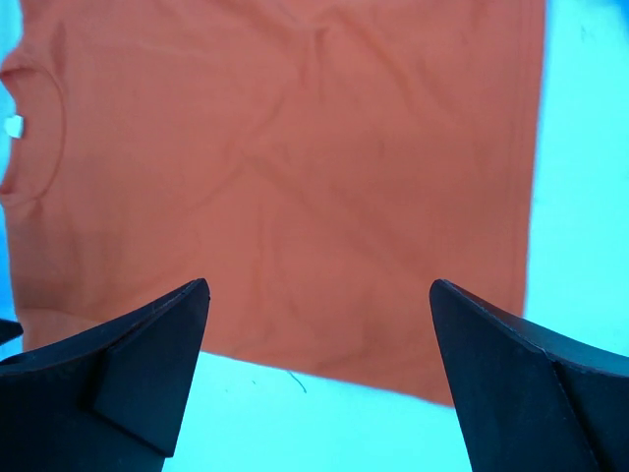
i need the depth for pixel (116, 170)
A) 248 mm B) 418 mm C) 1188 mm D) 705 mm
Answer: B) 418 mm
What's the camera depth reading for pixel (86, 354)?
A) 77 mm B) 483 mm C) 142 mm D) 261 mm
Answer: A) 77 mm
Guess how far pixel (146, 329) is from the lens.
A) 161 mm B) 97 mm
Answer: B) 97 mm
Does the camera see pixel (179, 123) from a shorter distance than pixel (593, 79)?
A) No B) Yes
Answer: A) No
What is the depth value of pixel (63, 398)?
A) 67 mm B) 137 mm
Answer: A) 67 mm
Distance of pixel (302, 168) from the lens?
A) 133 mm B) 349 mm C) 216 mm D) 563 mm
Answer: B) 349 mm
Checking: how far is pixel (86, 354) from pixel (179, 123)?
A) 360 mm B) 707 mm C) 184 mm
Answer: A) 360 mm
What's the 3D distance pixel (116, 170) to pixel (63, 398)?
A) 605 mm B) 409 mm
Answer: B) 409 mm
